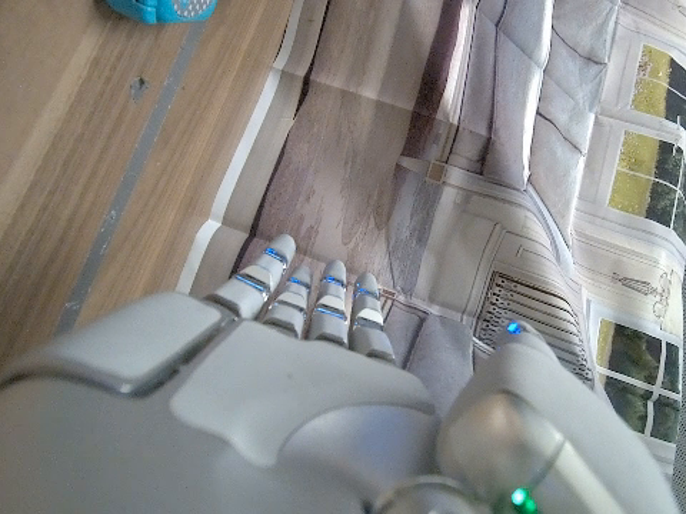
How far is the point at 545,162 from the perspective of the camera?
0.527 meters

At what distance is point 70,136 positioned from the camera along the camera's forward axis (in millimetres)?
197

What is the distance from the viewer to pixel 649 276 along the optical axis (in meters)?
0.529

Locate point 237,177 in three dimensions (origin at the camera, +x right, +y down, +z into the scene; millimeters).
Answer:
(-141, -100, 457)

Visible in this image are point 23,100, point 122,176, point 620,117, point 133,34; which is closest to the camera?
point 23,100

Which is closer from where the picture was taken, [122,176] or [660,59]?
[122,176]

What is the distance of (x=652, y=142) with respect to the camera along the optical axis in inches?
22.16

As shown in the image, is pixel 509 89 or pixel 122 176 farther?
pixel 509 89

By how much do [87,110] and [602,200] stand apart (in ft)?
2.424

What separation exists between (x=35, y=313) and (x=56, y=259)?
0.032 metres

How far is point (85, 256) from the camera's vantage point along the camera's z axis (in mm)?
239

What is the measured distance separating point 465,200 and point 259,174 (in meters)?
0.300

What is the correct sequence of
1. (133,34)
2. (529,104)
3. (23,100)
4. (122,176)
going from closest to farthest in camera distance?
1. (23,100)
2. (133,34)
3. (122,176)
4. (529,104)

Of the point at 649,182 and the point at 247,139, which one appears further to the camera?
the point at 649,182

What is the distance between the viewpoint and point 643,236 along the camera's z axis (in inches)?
21.24

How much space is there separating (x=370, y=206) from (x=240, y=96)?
21.5cm

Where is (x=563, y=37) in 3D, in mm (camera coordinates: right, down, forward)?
(445, -406, 597)

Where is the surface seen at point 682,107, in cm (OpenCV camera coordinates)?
(69.0, -28.1, 57.5)

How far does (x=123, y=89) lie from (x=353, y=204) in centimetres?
30.1

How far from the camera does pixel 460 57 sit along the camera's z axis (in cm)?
46.2

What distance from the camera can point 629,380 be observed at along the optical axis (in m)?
0.523

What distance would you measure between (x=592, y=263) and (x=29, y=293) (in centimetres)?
74.0

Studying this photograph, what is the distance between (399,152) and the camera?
1.540ft
